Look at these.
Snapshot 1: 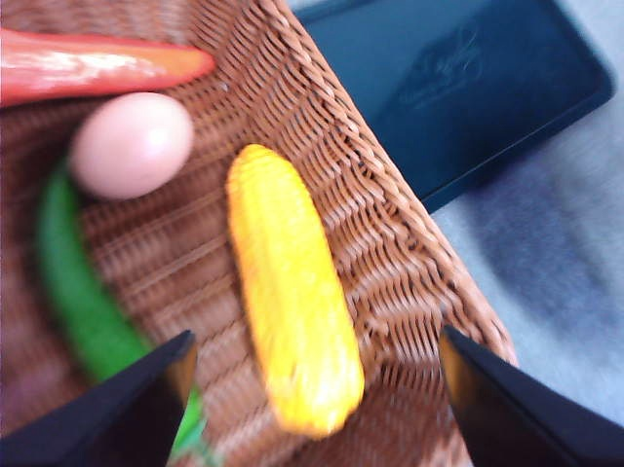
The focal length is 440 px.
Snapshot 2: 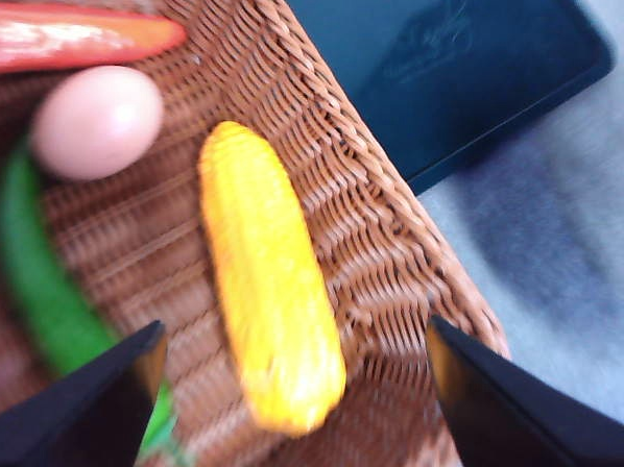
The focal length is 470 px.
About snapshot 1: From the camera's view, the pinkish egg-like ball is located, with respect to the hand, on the left.
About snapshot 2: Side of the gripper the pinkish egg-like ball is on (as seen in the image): left
